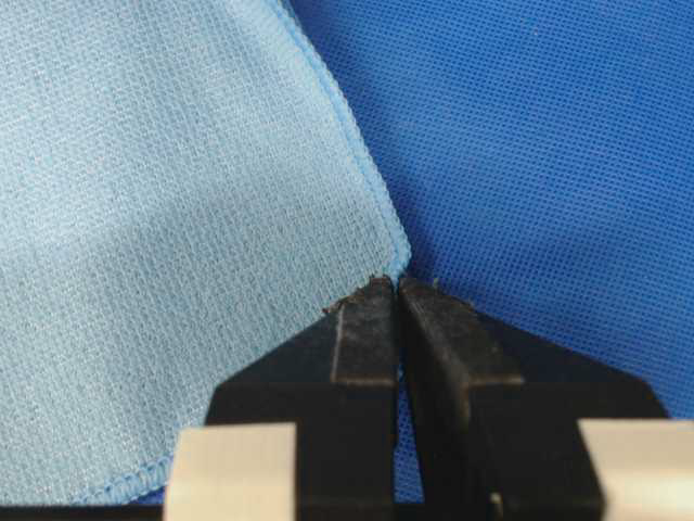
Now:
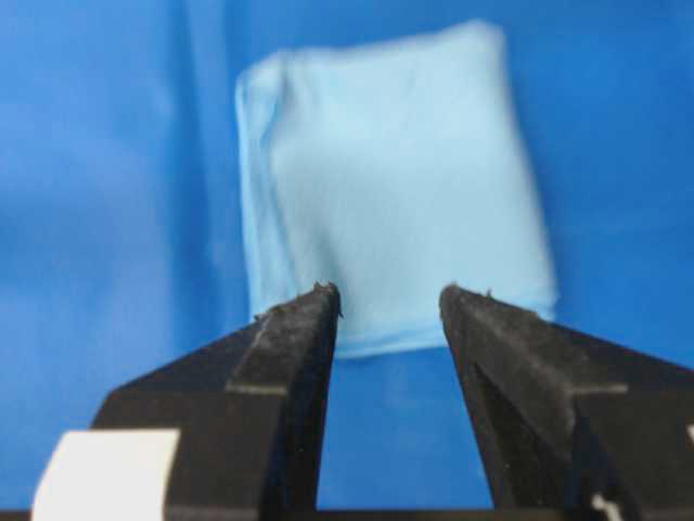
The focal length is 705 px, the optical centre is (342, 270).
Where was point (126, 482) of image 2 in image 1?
on the gripper
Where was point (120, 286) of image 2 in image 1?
out of view
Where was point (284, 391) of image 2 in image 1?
on the gripper
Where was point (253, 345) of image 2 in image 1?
on the gripper
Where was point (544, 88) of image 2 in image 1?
out of view
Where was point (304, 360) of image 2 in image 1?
on the gripper
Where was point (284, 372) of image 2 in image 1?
on the gripper
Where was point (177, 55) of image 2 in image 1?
out of view
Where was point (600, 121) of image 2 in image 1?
out of view
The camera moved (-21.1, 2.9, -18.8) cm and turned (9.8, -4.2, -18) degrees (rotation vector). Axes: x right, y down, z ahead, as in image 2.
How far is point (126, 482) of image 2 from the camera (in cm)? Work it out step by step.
In image 1: it moves with the camera, so can't triangulate
Estimated depth ≈ 6.9 cm
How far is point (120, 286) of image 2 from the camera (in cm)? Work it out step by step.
In image 1: out of view, so can't triangulate
Estimated depth ≈ 34.1 cm
